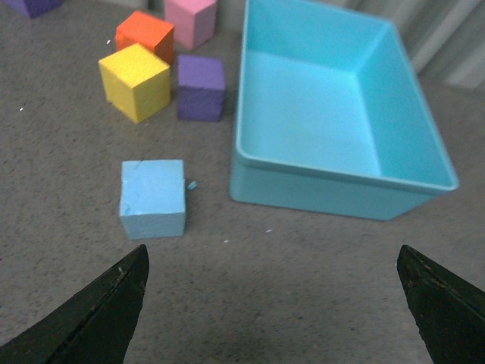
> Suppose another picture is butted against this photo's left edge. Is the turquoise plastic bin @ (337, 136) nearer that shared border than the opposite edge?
No
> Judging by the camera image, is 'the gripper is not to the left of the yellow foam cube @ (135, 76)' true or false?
True
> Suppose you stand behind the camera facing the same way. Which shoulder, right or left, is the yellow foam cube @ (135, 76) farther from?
Right
